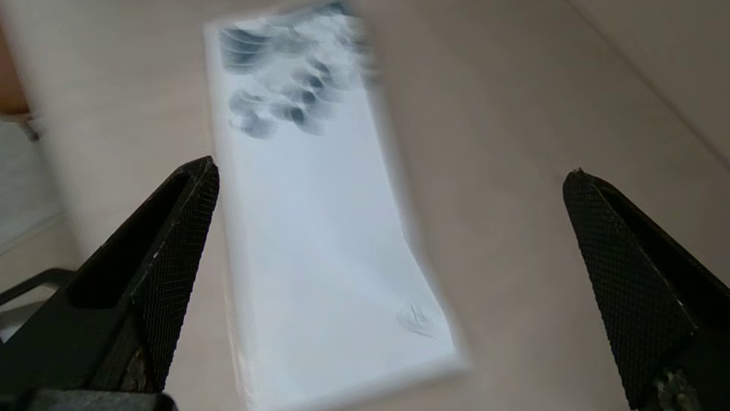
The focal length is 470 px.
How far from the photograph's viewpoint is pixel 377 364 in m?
0.237

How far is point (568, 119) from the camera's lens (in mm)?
312

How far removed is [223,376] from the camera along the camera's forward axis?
0.229 meters

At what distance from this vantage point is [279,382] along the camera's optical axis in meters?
0.230

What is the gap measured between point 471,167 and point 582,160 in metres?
0.072

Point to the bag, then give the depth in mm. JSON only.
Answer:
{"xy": [315, 219], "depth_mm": 271}

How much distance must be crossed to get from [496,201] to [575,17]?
0.553 feet

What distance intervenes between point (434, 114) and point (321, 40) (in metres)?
0.099

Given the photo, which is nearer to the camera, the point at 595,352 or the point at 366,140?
the point at 595,352

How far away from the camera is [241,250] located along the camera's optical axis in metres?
0.259

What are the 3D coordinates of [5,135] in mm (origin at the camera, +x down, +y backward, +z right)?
(-172, -1119, -889)

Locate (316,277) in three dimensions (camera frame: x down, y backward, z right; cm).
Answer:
(3.9, -25.5, -2.7)

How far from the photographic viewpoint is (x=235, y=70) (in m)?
0.314

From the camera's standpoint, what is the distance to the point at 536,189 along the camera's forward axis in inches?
11.37

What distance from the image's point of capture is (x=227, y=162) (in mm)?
284

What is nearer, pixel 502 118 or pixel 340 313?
pixel 340 313

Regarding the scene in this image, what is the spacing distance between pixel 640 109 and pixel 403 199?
174mm
